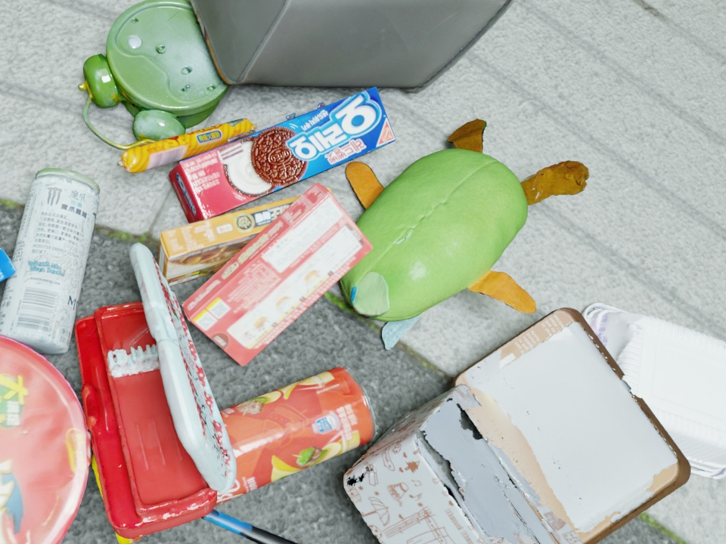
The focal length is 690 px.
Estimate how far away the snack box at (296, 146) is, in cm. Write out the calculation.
Opposite edges: (176, 196), (386, 115)
Actual span: about 20.7 cm
Span in pixels = sqrt((386 - 176)^2 + (196 - 115)^2) = 225 px
Distance from the camera = focal length * actual span / span in pixels = 690 * 20.7 / 225 = 63.5 cm
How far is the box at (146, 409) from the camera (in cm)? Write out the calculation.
Opposite edges: (129, 249), (210, 512)
Actual span: about 19.7 cm
Span in pixels = sqrt((210 - 129)^2 + (512 - 249)^2) = 275 px
Distance from the camera = focal length * actual span / span in pixels = 690 * 19.7 / 275 = 49.4 cm
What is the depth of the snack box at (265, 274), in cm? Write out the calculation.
Opposite edges: (208, 337), (346, 212)
Actual span: about 15.4 cm
Span in pixels = sqrt((346 - 208)^2 + (337 - 212)^2) = 186 px
Distance from the camera = focal length * actual span / span in pixels = 690 * 15.4 / 186 = 57.1 cm
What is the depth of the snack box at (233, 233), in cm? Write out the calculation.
Opposite edges: (159, 238), (298, 198)
Actual span: about 12.5 cm
Span in pixels = sqrt((298 - 159)^2 + (238 - 198)^2) = 145 px
Distance from the camera = focal length * actual span / span in pixels = 690 * 12.5 / 145 = 59.5 cm
